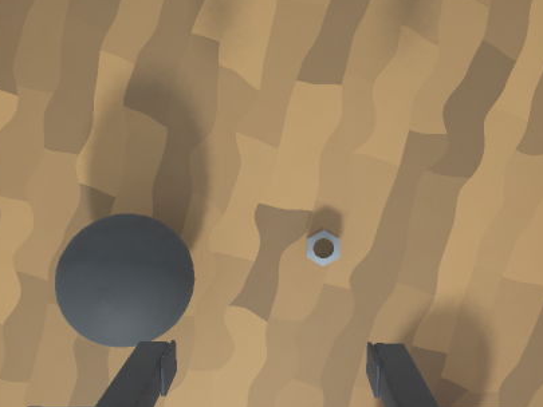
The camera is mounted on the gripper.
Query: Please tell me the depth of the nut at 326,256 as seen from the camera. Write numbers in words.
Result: twenty-three centimetres
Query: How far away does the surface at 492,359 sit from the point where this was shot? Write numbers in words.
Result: twenty-four centimetres
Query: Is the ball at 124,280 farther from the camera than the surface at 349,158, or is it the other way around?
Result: the surface at 349,158
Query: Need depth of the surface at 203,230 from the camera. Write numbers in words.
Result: twenty-three centimetres
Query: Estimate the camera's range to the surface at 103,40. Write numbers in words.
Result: twenty-two centimetres
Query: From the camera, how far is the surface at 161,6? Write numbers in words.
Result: twenty-two centimetres
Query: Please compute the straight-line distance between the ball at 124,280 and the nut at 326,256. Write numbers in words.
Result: ten centimetres
